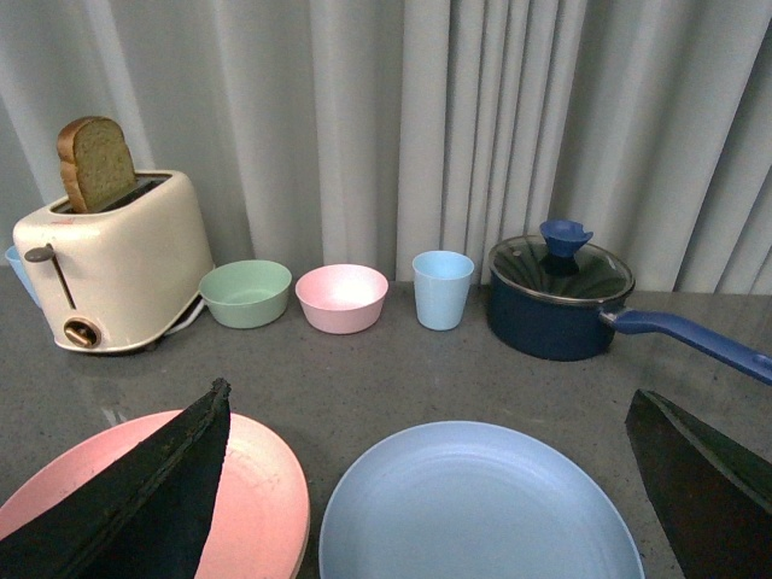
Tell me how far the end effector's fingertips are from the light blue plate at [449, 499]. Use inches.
13.0in.

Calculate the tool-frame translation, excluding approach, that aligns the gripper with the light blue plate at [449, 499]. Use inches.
1.7in right / 10.7in down.

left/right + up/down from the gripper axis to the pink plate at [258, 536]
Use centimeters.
10.5cm left / 26.9cm down.

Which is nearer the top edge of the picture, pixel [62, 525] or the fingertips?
The fingertips.

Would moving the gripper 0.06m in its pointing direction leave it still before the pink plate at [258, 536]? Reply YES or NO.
YES.

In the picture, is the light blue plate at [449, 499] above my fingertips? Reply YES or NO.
NO.

